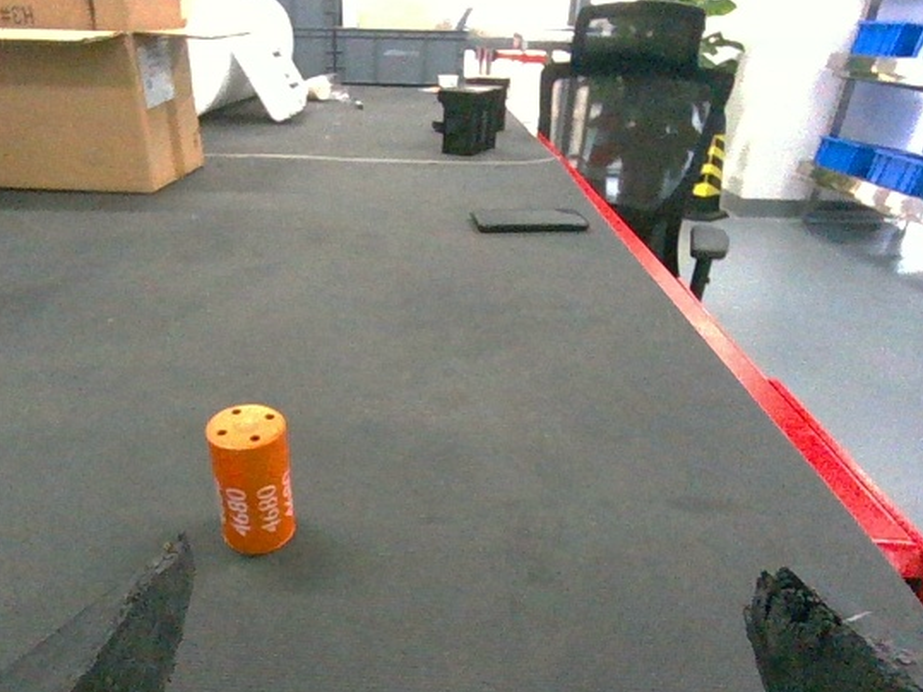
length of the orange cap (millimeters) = 91
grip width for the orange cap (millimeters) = 42
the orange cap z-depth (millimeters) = 384
